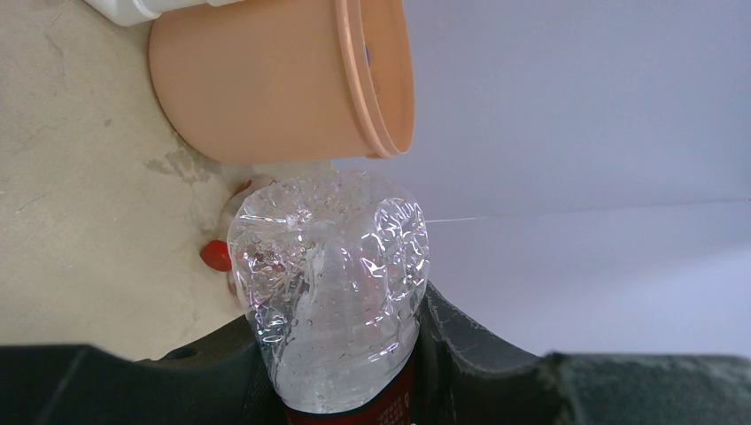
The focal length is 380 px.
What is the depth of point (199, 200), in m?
0.463
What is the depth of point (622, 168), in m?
0.819
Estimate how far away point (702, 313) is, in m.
0.733
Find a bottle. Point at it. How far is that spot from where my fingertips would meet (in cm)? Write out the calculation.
Where the fingertips would meet: pixel (360, 278), depth ≈ 14.8 cm
Bottle: pixel (327, 239), depth ≈ 9.6 cm
Ahead = object depth - fingertip depth = 9.6 - 14.8 = -5.2 cm
Right of the fingertips ≈ -0.6 cm
Down from the fingertips ≈ -1.8 cm
Straight-line distance = √(ahead² + right² + down²) = √((-5.2)² + (-0.6)² + (-1.8)²) = 5.5 cm
